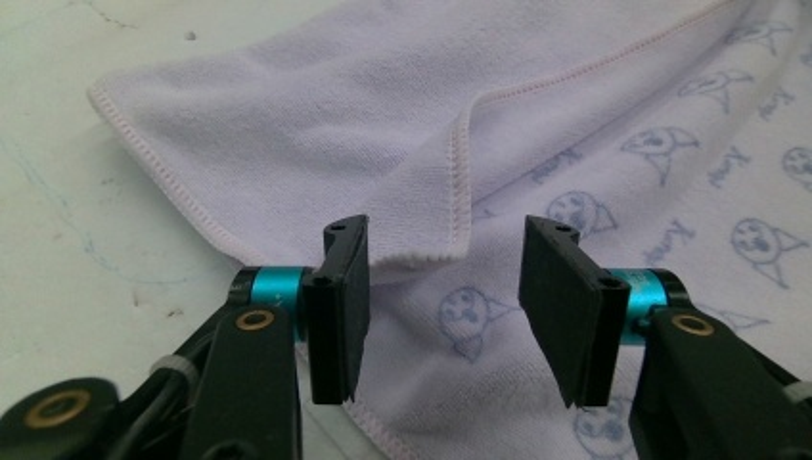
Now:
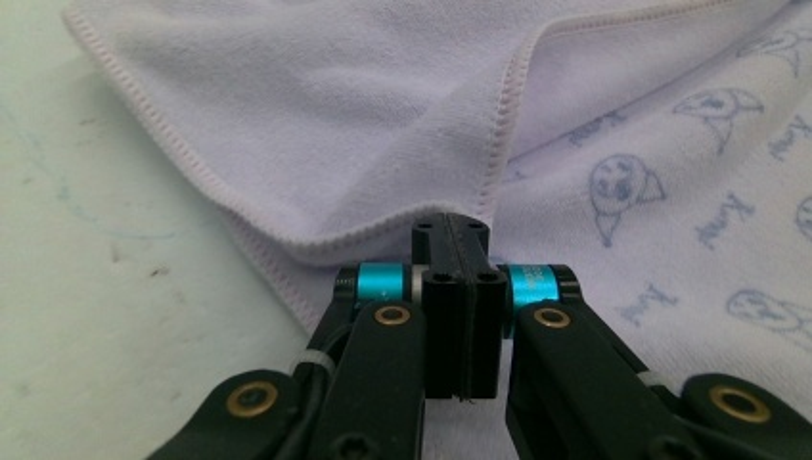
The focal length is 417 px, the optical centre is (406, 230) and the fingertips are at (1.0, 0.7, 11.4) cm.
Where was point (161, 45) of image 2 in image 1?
[173, 116]
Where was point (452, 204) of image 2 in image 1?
[429, 242]
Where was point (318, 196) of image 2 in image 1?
[312, 240]
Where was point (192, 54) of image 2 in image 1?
[199, 123]
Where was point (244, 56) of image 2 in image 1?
[243, 122]
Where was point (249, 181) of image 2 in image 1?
[251, 229]
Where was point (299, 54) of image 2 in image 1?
[291, 117]
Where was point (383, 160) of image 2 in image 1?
[367, 206]
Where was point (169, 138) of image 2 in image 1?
[181, 197]
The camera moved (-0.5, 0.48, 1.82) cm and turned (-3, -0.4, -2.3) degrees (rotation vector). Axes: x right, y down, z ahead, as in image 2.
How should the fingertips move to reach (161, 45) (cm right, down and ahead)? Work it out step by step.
Match in image 1: (173, 116)
Lens distortion: small
Without the rotation = (173, 116) rotated by (3, 0.4, 2.3) degrees = (178, 83)
Shift in y = 83 - 45 = 38 px
Pixels from centre = 83 - 230 = -147 px
Depth = (focal length * move down - pixels from centre * move ahead) / shift = (417 * 0.48 - (-147) * 1.82) / 38 = (200.16 - (-267.54)) / 38 = 467.7 / 38 = 12.3 cm
Right of the camera = (x - centre x) * depth / focal length = (161 - 406) * 12.3 / 417 = -7.2 cm
Down from the camera = (y - centre y) * depth / focal length = (45 - 230) * 12.3 / 417 = -5.5 cm
Offset = (right, down, depth) - fingertips = (-7.2, -5.5, 12.3) - (1.0, 0.7, 11.4) = (-8.2, -6.2, 0.9) cm
Is that point where the fingertips would close? no
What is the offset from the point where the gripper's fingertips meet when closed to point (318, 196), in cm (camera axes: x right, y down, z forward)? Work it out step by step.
Match in image 1: (312, 240)
Lens distortion: small
Without the rotation = (312, 240) rotated by (3, 0.4, 2.3) degrees = (315, 214)
Shift in y = 214 - 196 = 18 px
Pixels from centre = 214 - 230 = -16 px
Depth = (focal length * move down - pixels from centre * move ahead) / shift = (417 * 0.48 - (-16) * 1.82) / 18 = (200.16 - (-29.12)) / 18 = 229.28 / 18 = 12.7 cm
Right of the camera = (x - centre x) * depth / focal length = (318 - 406) * 12.7 / 417 = -2.7 cm
Down from the camera = (y - centre y) * depth / focal length = (196 - 230) * 12.7 / 417 = -1.0 cm
Offset = (right, down, depth) - fingertips = (-2.7, -1.0, 12.7) - (1.0, 0.7, 11.4) = (-3.7, -1.7, 1.3) cm
Is that point where the fingertips would close? no
